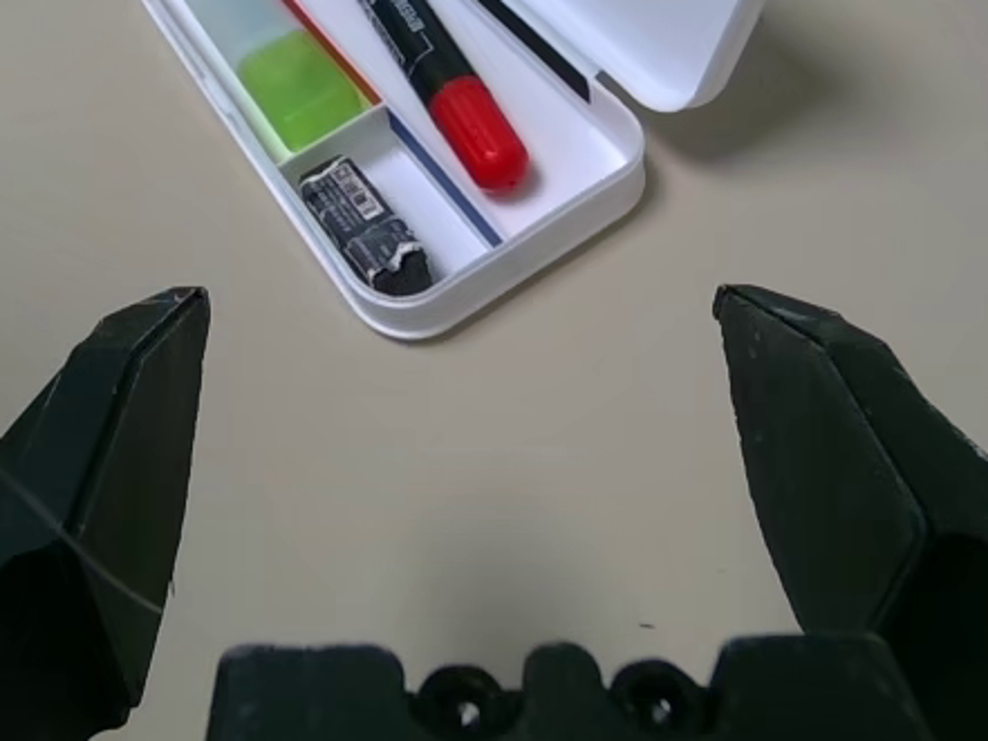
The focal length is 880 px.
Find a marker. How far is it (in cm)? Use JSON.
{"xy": [415, 34], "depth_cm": 25.3}
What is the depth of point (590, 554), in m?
0.185
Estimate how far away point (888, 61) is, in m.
0.237
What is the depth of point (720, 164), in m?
0.231
